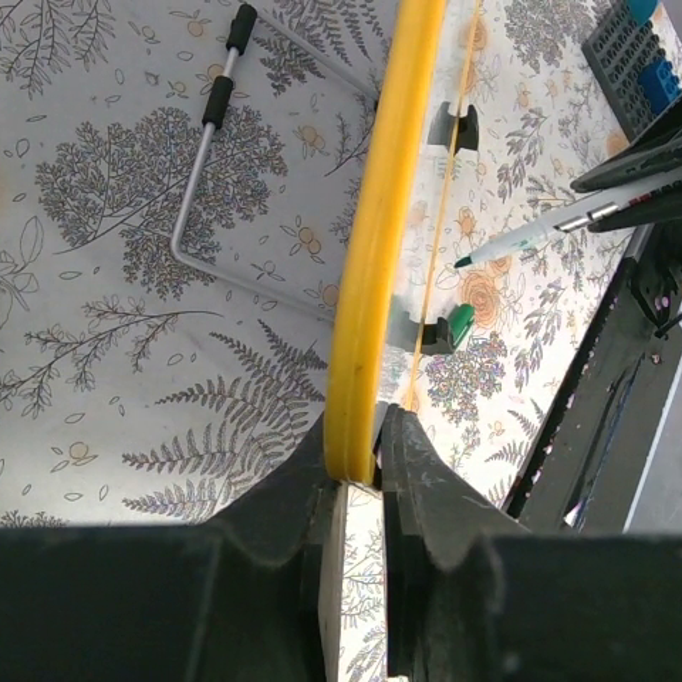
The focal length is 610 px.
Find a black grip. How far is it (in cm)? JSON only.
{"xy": [223, 84], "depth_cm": 31.6}
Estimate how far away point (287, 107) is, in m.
0.346
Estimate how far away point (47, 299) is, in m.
0.261
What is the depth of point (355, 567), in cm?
34.8
